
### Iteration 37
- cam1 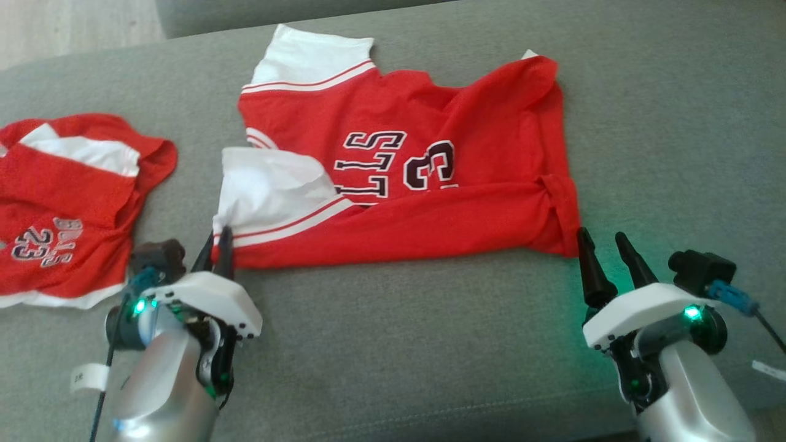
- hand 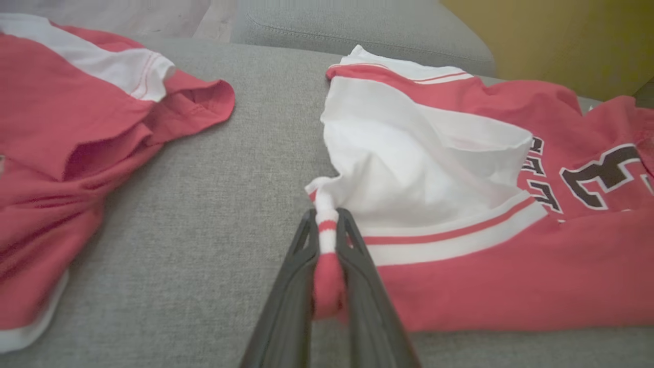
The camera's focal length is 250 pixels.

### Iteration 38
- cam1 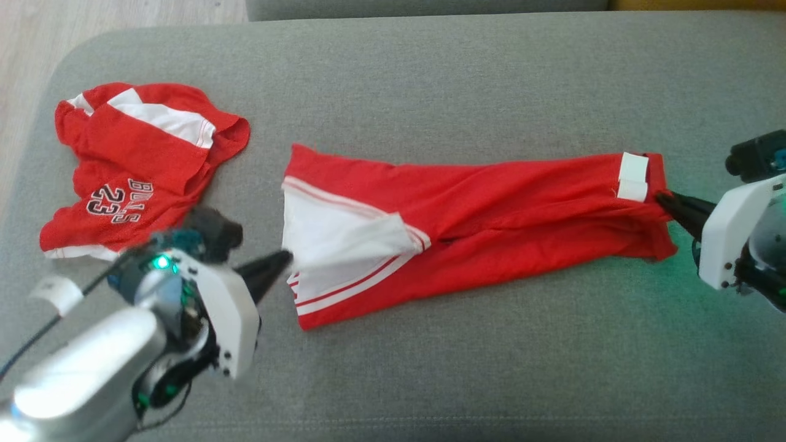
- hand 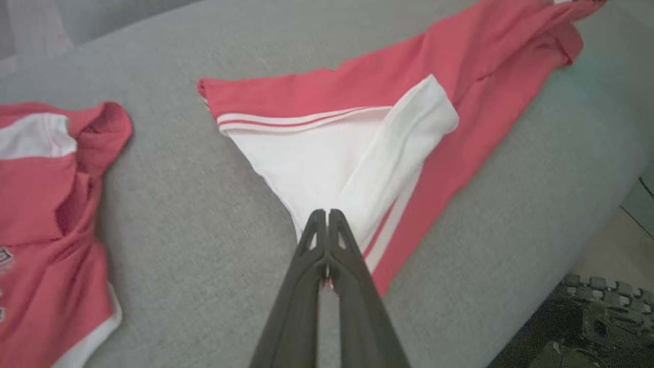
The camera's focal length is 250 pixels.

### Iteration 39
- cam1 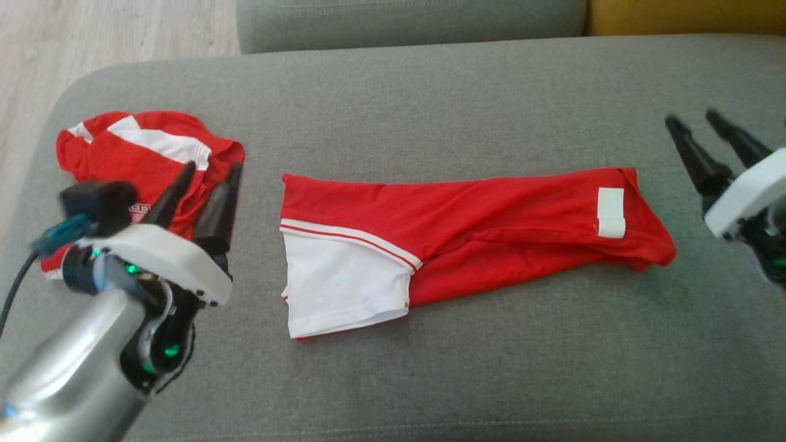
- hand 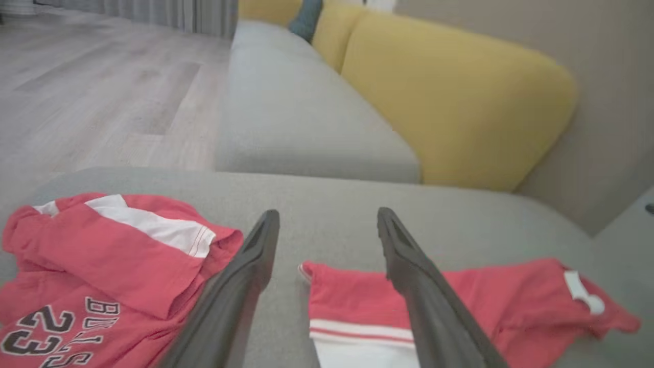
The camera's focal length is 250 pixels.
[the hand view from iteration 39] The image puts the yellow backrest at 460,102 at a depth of 66.9cm.
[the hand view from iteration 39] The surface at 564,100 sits 60.6cm from the camera.
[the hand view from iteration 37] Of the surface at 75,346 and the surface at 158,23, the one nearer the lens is the surface at 75,346.
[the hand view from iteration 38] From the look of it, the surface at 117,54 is 24.8cm from the camera.
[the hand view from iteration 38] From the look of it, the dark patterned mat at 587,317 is 39.4cm from the camera.
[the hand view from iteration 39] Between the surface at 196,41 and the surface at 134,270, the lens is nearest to the surface at 134,270.
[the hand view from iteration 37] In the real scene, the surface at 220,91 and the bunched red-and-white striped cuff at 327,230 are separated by 14.8cm, point to point.
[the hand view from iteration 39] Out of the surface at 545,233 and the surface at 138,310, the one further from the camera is the surface at 545,233.
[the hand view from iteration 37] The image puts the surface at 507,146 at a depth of 13.4cm.
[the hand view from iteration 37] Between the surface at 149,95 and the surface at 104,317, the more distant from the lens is the surface at 149,95.
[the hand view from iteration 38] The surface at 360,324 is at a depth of 6.2cm.
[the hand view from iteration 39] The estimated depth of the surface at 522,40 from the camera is 81.9cm.
